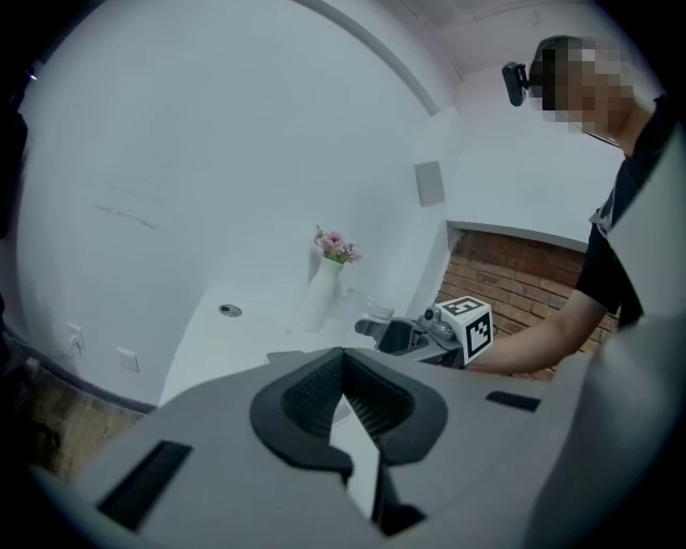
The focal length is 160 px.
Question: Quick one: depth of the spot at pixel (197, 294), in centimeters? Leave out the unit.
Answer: 42.0

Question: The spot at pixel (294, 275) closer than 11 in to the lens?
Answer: no

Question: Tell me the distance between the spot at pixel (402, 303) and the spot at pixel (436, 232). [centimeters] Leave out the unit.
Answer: 40.2

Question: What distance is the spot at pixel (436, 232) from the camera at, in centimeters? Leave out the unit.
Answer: 73.0

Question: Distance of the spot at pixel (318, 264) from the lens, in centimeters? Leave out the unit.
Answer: 60.8

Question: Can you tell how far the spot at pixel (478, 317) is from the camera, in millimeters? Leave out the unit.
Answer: 181

